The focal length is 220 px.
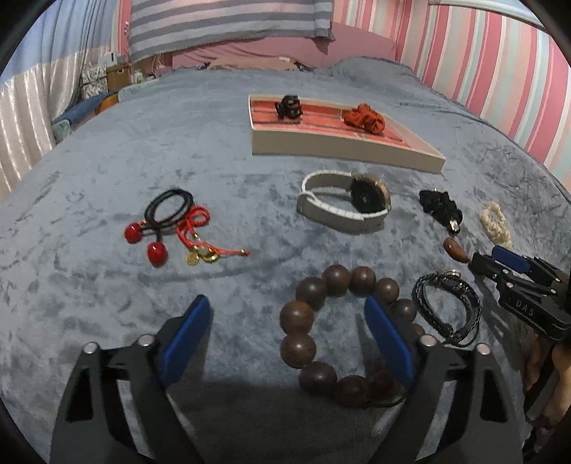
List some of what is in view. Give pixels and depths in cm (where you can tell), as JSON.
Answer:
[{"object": "brown wooden bead bracelet", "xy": [303, 314]}, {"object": "braided black bracelet", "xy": [447, 303]}, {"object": "red cord charm", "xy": [184, 236]}, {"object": "striped pillow", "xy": [228, 25]}, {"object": "watch", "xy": [342, 199], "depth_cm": 21.2}, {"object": "cream tray", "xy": [342, 150], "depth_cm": 26.8}]

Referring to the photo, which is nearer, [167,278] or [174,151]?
[167,278]

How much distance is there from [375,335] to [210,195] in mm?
177

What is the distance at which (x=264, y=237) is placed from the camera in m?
0.167

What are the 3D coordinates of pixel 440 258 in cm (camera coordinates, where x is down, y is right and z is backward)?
(2.4, 15.2, -17.8)

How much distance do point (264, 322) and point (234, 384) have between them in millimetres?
42

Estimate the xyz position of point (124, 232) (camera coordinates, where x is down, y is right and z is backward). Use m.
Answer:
(-0.001, -0.141, -0.154)

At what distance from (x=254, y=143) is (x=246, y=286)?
0.178 metres

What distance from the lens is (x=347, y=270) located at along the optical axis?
15.5cm

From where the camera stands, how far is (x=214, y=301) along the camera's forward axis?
0.128 m

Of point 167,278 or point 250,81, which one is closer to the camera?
point 167,278

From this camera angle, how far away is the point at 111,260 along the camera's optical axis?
134 mm

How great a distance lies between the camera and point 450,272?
0.482ft

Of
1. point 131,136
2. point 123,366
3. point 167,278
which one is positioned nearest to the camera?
point 123,366

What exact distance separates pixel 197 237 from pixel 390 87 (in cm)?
115.0

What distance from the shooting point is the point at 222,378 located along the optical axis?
0.095 metres

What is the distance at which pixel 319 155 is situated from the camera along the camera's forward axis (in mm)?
270

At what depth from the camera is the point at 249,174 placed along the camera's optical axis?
0.225 metres
